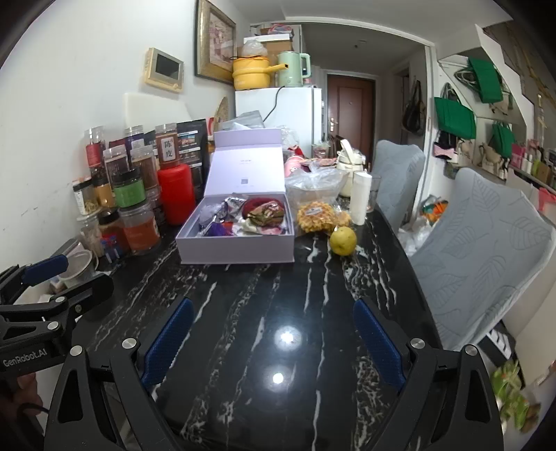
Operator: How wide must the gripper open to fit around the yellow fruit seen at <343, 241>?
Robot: 5.4 cm
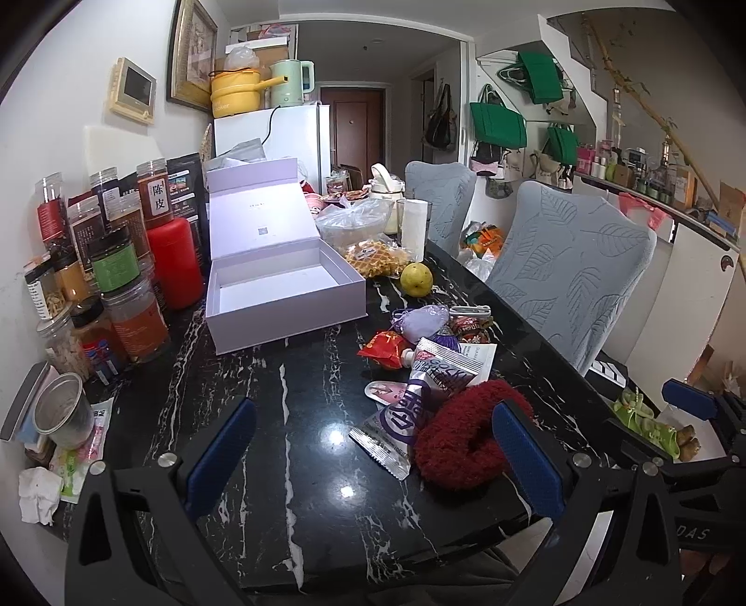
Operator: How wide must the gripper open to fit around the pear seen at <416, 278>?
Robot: 5.4 cm
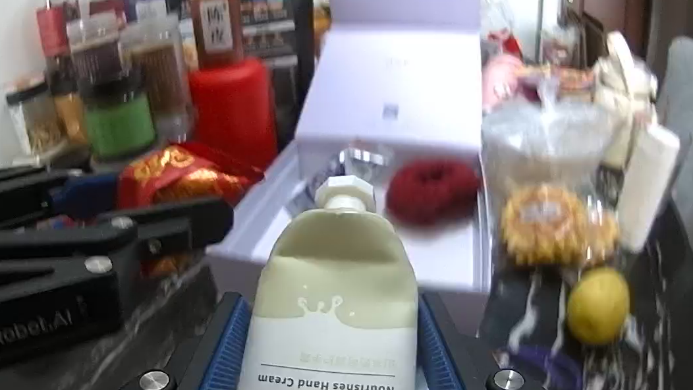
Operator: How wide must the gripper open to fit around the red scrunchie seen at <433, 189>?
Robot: 9.4 cm
